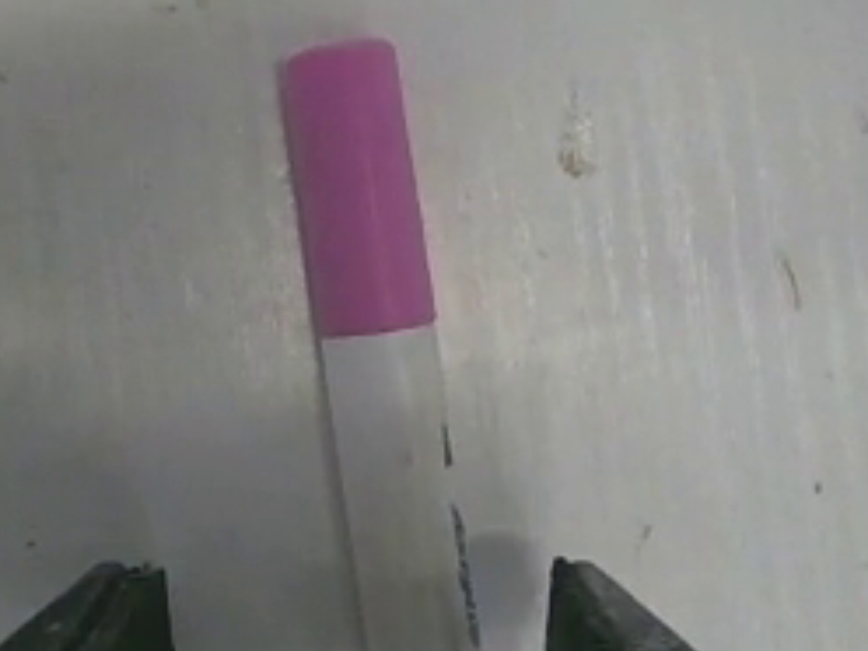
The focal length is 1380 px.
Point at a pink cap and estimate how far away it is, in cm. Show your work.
Pixel: (365, 264)
Endpoints: (332, 47), (377, 330)
Size in the image = √((377 − 332)² + (330 − 47)²) = 287 px
Actual size ≈ 3.0 cm
Depth = focal length × actual size ÷ size in the image = 1380 × 3.0 ÷ 287 = 14.4 cm
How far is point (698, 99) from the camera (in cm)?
15.6
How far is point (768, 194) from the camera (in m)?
0.159
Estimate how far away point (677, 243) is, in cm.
15.8
